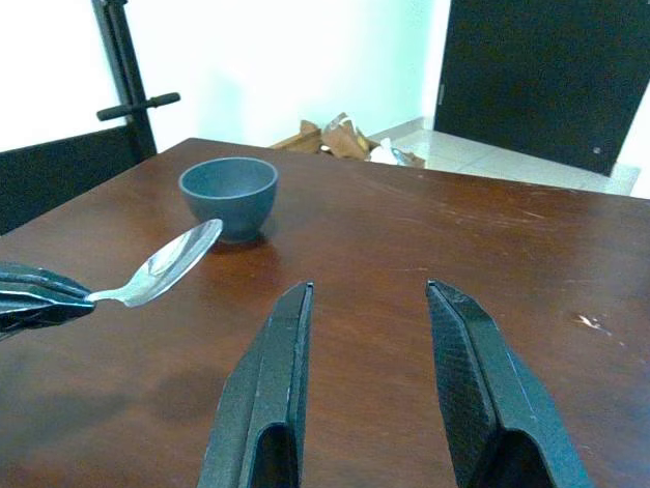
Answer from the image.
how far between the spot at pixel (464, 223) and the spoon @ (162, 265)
33.1 cm
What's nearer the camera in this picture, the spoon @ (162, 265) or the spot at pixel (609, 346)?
The spoon @ (162, 265)
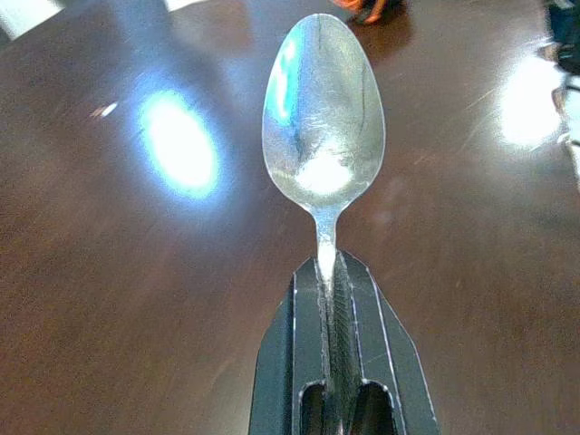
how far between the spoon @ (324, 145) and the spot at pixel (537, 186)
15.8 cm
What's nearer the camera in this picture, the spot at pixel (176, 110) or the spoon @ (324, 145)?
The spoon @ (324, 145)
